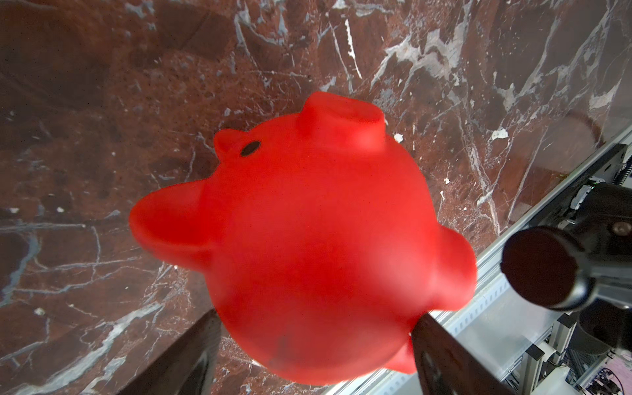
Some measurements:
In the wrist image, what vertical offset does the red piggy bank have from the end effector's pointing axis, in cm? up 4.8
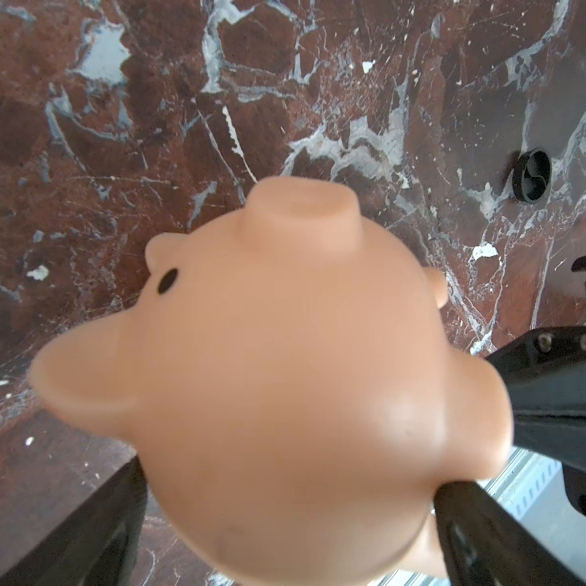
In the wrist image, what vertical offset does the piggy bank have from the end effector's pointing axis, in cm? up 3.9
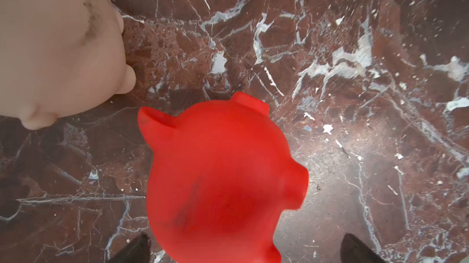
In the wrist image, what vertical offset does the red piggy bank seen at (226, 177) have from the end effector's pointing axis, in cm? up 2.2
